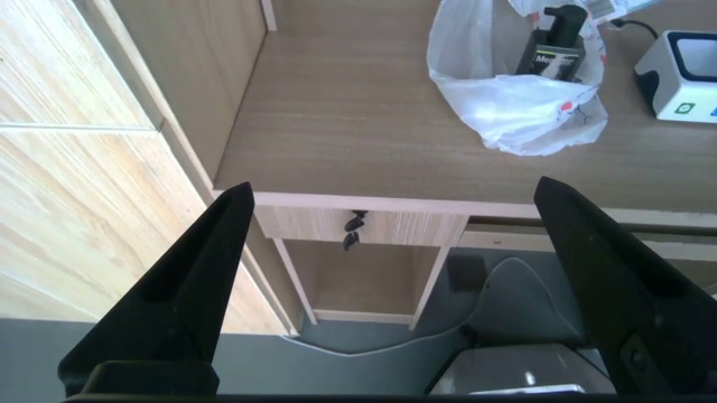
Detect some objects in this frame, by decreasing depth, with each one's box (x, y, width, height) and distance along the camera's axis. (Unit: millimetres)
- white plastic bag: [427, 0, 180, 156], 556 mm
- wooden cabinet: [0, 0, 300, 335], 322 mm

